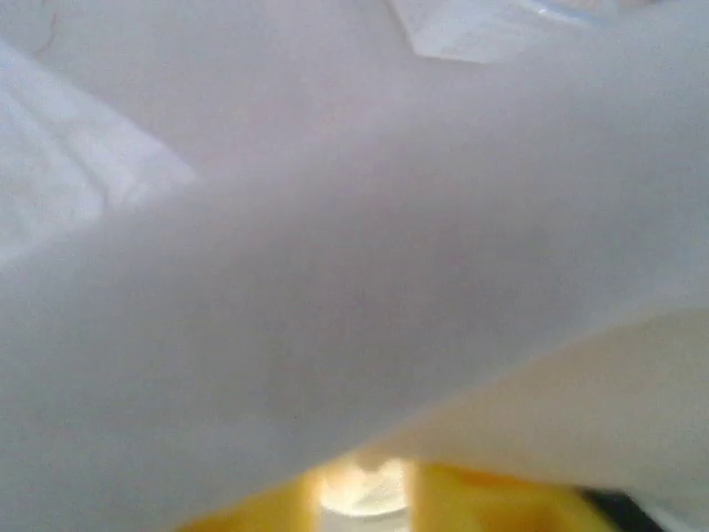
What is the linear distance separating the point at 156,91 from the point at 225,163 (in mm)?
53

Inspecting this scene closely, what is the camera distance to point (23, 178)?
18.8 centimetres

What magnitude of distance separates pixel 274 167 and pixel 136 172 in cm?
7.8

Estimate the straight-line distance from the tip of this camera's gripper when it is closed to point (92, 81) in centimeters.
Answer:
22.7

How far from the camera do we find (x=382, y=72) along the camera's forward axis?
1.190 feet

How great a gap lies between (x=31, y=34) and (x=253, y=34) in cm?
13.0

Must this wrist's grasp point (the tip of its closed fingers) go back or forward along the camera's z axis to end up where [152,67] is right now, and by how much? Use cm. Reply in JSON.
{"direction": "forward", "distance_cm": 15.1}

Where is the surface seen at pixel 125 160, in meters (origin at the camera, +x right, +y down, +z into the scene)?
(-0.114, -0.052, 0.216)

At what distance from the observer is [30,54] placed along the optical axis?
0.21 metres

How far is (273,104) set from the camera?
28.3 centimetres

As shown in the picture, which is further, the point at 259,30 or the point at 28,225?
the point at 259,30

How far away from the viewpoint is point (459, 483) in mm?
62

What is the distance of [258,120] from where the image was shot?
0.893ft

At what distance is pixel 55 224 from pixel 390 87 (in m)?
0.27

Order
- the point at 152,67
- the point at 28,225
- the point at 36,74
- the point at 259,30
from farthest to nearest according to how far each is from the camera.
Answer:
the point at 259,30
the point at 152,67
the point at 36,74
the point at 28,225

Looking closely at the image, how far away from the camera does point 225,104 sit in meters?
0.26

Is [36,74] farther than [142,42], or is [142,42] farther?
[142,42]

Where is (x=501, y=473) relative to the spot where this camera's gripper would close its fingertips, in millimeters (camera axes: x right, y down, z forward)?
(23, 0, -22)

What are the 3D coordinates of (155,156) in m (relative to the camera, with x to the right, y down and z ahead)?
(-0.104, -0.056, 0.225)

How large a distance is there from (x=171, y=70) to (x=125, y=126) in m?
0.05

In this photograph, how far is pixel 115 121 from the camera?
220 millimetres

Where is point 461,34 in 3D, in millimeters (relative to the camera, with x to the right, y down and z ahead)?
(90, -195, 367)

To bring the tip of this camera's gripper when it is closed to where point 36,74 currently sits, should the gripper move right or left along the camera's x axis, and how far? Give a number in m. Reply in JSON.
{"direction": "left", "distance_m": 0.155}

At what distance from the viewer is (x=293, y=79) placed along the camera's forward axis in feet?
0.99

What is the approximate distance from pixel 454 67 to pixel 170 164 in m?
0.32

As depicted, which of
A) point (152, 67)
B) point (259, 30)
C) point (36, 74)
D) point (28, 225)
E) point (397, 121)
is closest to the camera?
point (28, 225)

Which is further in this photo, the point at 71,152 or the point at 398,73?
the point at 398,73
